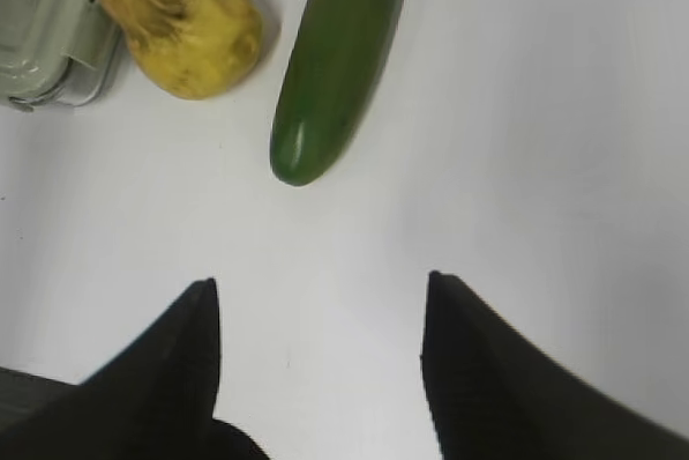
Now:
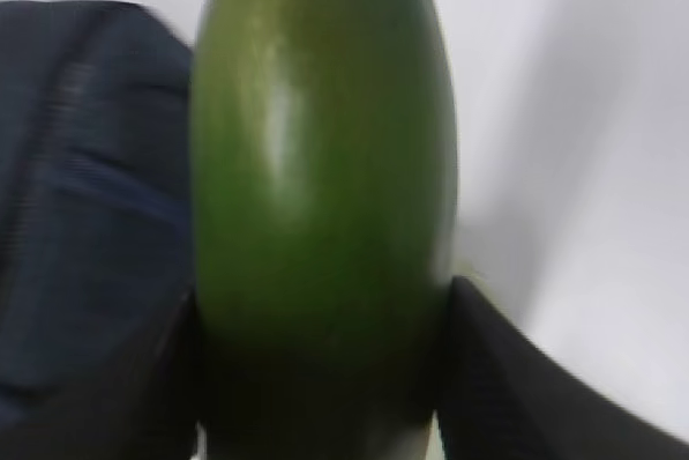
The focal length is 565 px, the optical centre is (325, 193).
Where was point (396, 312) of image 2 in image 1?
moved
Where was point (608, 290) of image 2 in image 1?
out of view
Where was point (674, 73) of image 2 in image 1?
out of view
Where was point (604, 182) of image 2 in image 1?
out of view
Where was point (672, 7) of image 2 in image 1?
out of view
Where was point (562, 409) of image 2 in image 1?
on the gripper
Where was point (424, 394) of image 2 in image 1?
on the gripper
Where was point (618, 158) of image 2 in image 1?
out of view
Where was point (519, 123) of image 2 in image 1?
out of view
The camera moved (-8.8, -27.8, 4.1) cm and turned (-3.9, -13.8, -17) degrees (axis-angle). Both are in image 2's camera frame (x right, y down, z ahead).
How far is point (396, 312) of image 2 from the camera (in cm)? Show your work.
In image 1: it moved, so can't triangulate
Depth by eye ≈ 9.2 cm
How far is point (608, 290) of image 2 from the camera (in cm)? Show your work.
In image 1: out of view, so can't triangulate
Depth by eye ≈ 31.9 cm
